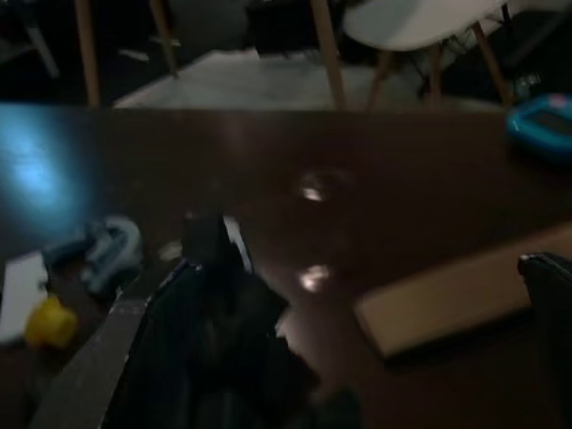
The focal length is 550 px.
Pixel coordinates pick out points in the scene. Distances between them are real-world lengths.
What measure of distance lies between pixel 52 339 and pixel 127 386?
27.3 centimetres

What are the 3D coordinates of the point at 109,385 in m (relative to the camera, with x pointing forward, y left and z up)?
(0.072, 0.023, -0.022)

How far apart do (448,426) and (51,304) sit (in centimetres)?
22.9

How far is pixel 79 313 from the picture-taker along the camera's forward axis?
1.154ft

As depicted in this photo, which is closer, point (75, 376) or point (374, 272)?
point (75, 376)

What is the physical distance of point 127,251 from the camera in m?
0.370

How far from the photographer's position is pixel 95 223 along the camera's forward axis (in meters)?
0.393

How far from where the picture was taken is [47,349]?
0.330 m

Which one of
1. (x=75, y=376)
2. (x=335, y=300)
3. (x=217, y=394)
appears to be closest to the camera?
(x=75, y=376)

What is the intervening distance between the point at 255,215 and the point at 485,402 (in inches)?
7.98

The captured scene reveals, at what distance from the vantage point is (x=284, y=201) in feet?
1.322

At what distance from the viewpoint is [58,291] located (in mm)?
370

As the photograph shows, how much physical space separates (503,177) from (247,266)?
19.3 cm

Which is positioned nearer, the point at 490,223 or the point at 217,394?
the point at 217,394

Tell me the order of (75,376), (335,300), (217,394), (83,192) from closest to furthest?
(75,376) → (217,394) → (335,300) → (83,192)

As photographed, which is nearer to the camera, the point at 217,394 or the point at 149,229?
the point at 217,394

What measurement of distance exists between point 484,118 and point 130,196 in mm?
295

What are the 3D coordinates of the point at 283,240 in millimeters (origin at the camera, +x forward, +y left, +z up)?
(371, 1, -17)

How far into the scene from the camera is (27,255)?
40.5 cm

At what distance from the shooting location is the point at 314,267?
34.6 centimetres

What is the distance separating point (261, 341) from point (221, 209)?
0.168m

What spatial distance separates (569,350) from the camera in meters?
0.092

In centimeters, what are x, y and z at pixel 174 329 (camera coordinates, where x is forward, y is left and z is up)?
(9.2, 1.8, -1.9)
